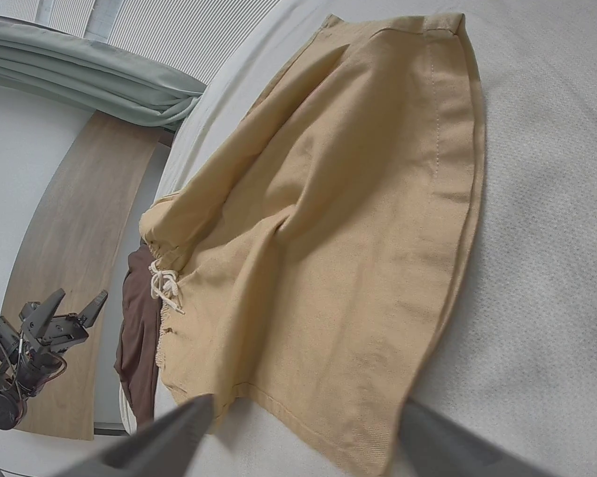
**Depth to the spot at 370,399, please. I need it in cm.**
10.0

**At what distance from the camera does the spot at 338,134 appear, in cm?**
14.3

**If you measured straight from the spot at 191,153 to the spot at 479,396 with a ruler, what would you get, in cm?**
68.0

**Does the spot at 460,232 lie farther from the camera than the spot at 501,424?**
yes

